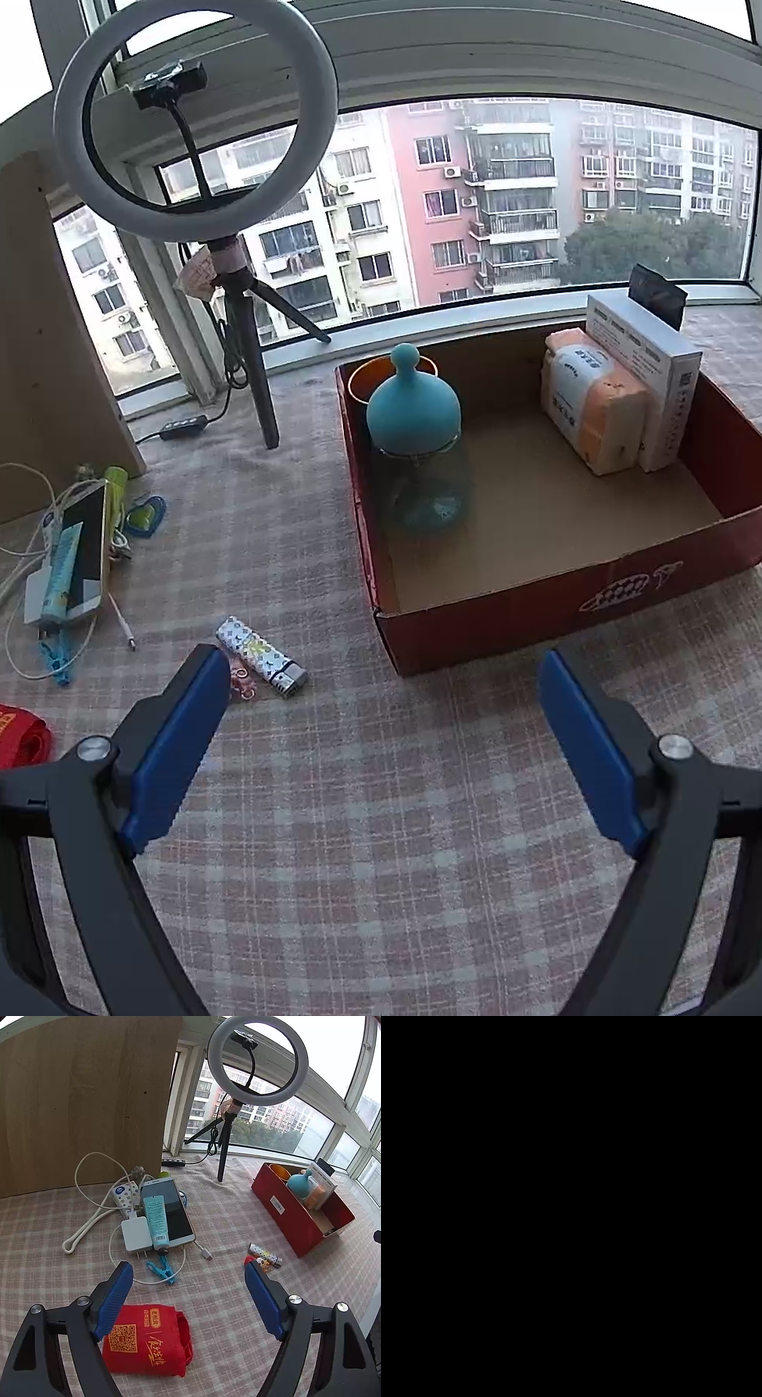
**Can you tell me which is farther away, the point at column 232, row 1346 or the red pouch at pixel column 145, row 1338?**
the point at column 232, row 1346

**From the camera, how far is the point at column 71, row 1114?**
about 27.0 centimetres

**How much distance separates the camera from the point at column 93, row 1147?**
about 33.0 centimetres

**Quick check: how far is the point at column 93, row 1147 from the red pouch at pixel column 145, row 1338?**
about 36.1 centimetres

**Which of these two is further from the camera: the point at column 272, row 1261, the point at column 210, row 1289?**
the point at column 272, row 1261

